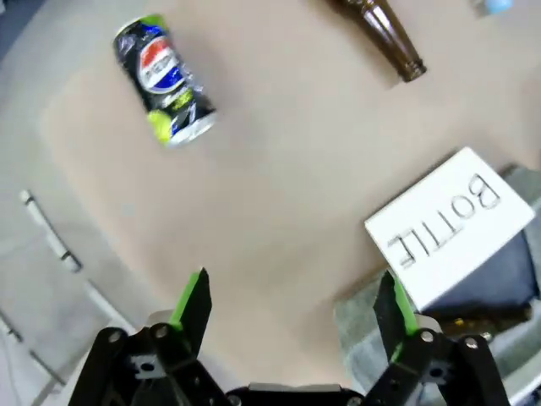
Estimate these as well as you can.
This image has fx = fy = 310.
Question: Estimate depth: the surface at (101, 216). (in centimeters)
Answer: 29.3 centimeters.

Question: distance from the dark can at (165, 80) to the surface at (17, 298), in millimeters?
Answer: 2018 millimeters.

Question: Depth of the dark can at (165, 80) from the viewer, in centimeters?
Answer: 21.8 centimeters.

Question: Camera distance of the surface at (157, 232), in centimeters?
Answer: 29.6 centimeters.

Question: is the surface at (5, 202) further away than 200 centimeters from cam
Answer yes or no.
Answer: No.

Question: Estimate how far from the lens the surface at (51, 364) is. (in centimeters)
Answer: 150.6 centimeters.

